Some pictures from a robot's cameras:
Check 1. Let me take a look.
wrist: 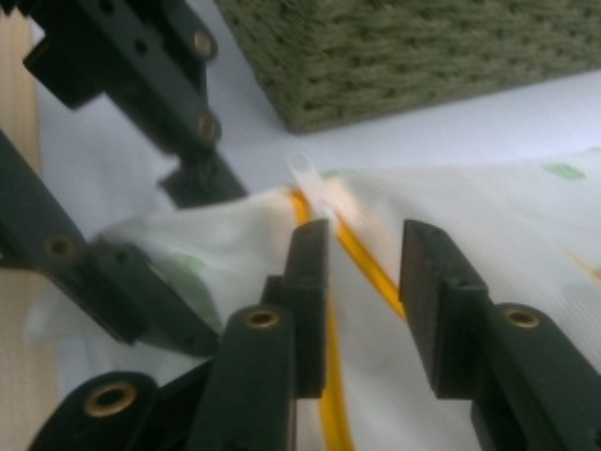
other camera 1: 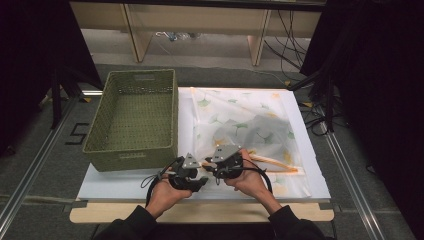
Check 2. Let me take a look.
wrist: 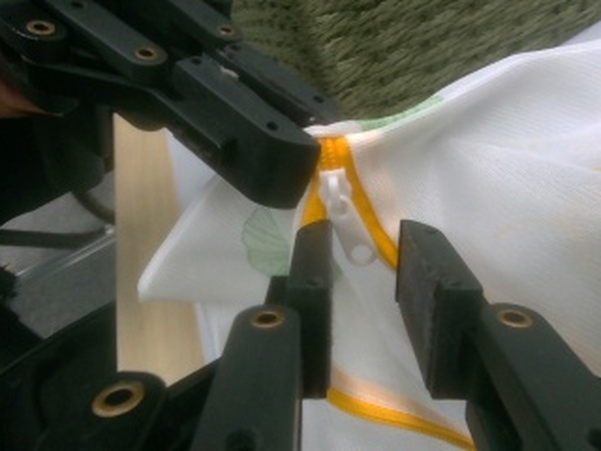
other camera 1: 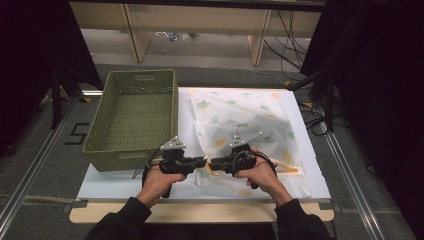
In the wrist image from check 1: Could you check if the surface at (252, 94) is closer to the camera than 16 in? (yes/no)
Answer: yes
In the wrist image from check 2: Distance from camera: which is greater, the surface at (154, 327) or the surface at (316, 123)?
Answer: The surface at (154, 327) lies farther out.
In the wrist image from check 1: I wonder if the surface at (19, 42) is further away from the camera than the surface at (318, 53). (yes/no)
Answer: yes
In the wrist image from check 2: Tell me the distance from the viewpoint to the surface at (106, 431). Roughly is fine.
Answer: Somewhere near 2 in.
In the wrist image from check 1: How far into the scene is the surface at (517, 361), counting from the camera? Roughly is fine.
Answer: The camera is 2 in from the surface at (517, 361).
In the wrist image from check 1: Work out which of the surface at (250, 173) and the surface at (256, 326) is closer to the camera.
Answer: That would be the surface at (256, 326).
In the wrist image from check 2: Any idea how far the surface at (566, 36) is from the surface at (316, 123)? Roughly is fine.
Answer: It comes to 9 in.
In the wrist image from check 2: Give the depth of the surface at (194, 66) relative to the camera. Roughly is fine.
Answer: Somewhere near 4 in.
